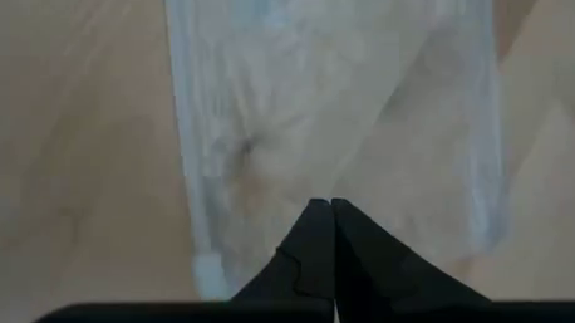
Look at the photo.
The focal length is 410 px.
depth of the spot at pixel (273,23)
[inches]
It's 5.7 in away.

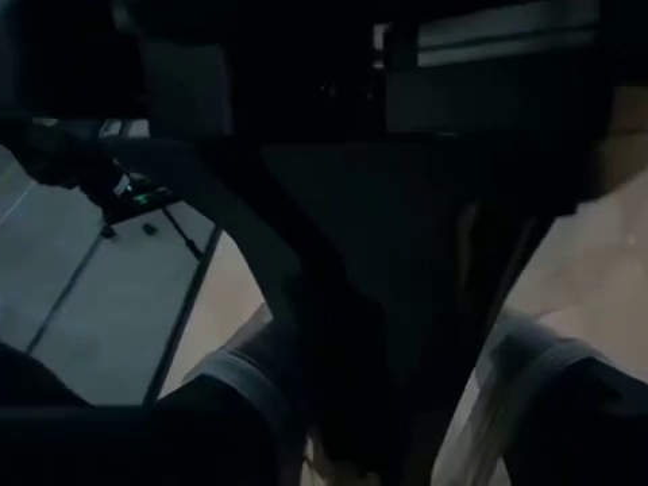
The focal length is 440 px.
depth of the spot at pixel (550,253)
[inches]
It's 12.3 in away.

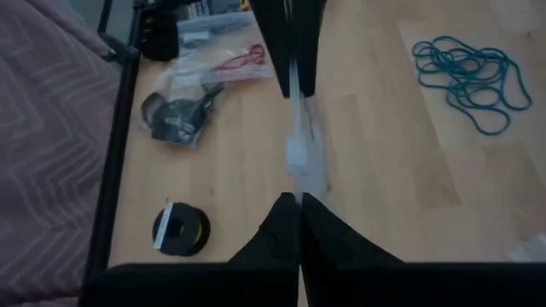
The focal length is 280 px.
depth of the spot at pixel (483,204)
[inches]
It's 12.1 in away.

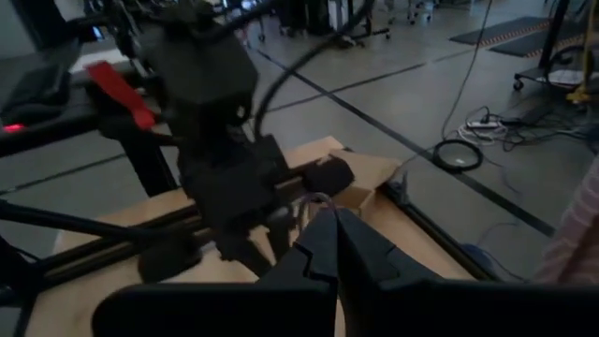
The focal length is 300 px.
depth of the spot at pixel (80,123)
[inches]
It's 31.4 in away.

